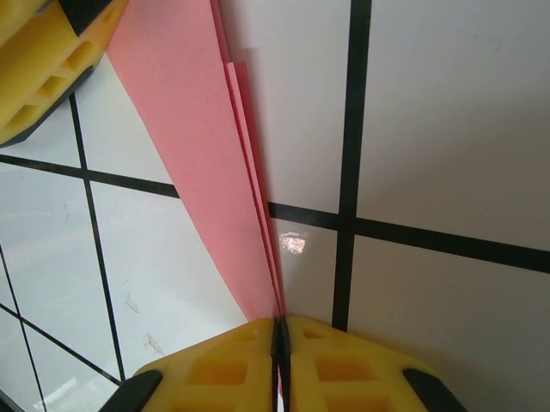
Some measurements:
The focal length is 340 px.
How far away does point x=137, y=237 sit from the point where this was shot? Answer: Maybe 12 centimetres.
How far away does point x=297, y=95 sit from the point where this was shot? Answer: Maybe 7 centimetres.
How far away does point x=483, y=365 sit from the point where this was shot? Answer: Maybe 7 centimetres.
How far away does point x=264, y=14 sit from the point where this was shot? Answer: Maybe 7 centimetres.
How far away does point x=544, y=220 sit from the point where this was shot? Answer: Maybe 6 centimetres.
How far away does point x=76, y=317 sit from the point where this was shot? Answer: Maybe 16 centimetres.
